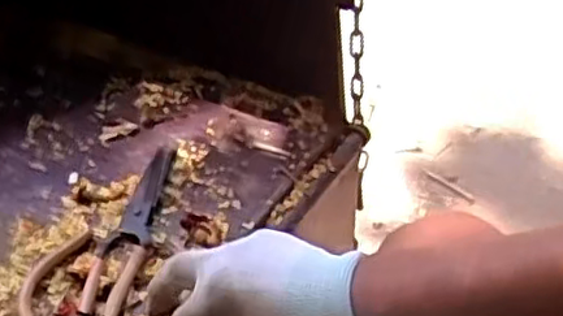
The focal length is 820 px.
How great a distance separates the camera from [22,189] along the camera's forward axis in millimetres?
647

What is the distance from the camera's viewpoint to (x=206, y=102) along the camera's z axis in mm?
711

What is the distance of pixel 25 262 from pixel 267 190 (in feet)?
0.592

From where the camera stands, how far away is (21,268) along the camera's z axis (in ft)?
1.902

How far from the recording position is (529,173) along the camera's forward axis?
1192mm

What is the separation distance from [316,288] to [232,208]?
0.553 feet

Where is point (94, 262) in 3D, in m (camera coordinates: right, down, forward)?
(-0.128, 0.072, 0.564)

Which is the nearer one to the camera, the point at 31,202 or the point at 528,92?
the point at 31,202

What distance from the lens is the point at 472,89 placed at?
1968mm

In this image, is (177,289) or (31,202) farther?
(31,202)

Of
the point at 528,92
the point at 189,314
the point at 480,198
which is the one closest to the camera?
the point at 189,314

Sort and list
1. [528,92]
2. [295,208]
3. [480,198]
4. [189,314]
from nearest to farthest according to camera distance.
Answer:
[189,314] → [295,208] → [480,198] → [528,92]

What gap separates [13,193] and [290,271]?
28.2 centimetres

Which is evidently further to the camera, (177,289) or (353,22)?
(353,22)

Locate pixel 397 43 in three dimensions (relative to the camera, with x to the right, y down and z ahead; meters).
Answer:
(0.261, -0.254, 1.862)

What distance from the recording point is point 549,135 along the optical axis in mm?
1992

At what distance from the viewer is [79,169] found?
65.8cm

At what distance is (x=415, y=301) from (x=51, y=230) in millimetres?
299

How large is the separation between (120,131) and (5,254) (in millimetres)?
143

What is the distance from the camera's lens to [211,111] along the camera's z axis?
0.698 metres

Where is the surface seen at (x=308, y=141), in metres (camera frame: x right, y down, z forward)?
(0.022, -0.013, 0.650)

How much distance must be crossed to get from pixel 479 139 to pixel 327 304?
0.842 m

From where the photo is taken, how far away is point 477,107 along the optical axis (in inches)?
77.84
